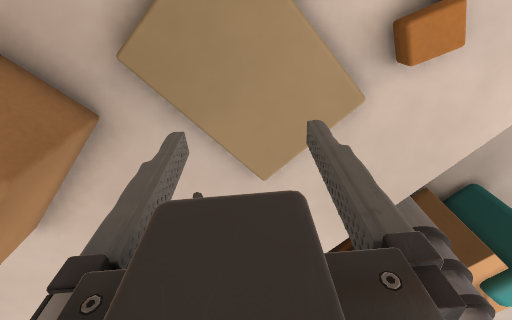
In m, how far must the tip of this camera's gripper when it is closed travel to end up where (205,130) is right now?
0.134

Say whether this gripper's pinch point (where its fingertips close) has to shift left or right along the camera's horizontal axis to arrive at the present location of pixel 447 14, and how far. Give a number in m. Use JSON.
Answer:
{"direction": "right", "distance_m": 0.185}

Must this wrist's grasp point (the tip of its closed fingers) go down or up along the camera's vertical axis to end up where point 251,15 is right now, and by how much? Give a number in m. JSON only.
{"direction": "up", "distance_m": 0.119}

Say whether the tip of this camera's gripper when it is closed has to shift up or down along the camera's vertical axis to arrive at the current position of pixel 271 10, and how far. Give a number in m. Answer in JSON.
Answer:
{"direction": "up", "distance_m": 0.123}

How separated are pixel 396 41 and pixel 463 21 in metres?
0.055

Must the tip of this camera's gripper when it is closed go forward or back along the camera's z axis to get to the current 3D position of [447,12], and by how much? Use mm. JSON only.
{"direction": "forward", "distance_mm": 63}

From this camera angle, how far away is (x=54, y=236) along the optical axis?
15.86 inches

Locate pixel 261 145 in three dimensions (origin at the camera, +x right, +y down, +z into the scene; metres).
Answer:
(0.007, -0.018, 0.301)

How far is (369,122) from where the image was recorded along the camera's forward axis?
1.042 feet

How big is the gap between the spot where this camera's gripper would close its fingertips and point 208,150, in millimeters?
173

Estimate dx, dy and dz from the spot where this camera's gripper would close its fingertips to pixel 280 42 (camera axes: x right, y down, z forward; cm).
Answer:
(3.0, -10.0, 7.6)

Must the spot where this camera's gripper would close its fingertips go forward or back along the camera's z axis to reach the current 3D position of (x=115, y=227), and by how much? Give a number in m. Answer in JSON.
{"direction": "back", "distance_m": 0.078}

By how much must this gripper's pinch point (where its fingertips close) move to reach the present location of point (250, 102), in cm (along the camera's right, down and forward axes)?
(0.0, -4.8, 10.6)

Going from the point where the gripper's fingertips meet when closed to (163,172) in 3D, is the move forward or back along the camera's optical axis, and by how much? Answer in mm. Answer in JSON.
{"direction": "back", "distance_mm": 45}

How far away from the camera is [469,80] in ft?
0.965

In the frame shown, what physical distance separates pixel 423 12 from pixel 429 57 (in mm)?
43

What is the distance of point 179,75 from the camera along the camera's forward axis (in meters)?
0.257

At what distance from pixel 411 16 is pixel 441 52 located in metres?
0.047

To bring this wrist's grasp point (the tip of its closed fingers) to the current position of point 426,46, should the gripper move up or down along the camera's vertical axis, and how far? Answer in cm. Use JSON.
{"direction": "up", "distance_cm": 9.7}

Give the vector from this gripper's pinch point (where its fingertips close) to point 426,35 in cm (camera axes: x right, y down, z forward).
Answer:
(17.1, -10.5, 7.2)
